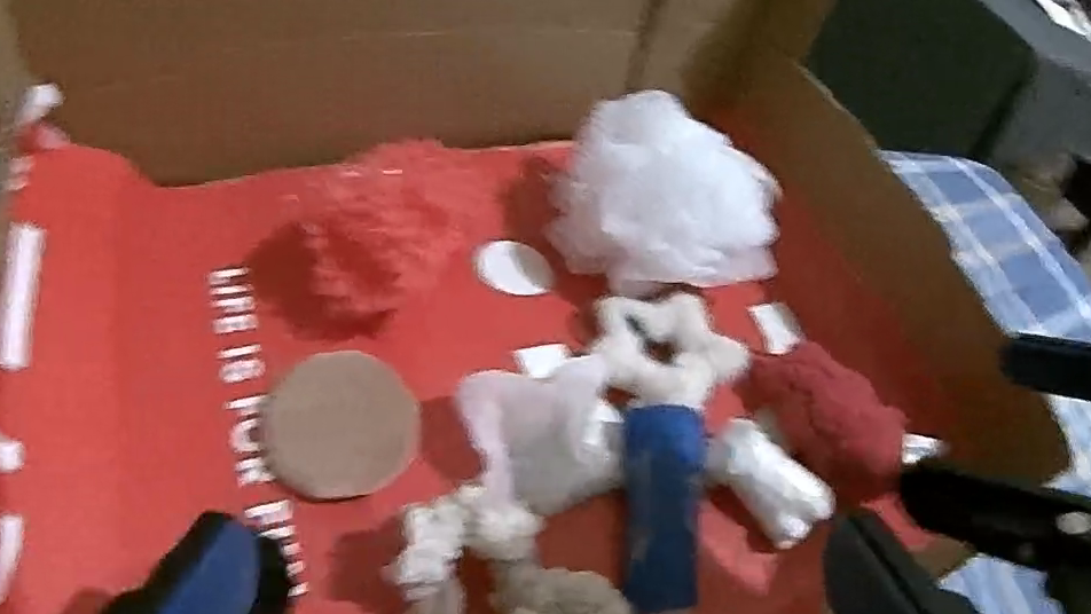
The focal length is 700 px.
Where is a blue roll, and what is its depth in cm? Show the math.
Pixel: (665, 441)
Edges: (627, 511), (699, 511)
Span in the image = 699 - 627 = 72 px
Real span ~ 2.4 cm
Depth = focal length * real span / span in the image = 700 * 2.4 / 72 = 23.3 cm
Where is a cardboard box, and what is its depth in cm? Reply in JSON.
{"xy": [213, 32], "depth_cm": 24.1}
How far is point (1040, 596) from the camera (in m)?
0.248
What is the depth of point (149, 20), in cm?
22.3
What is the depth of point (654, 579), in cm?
21.4
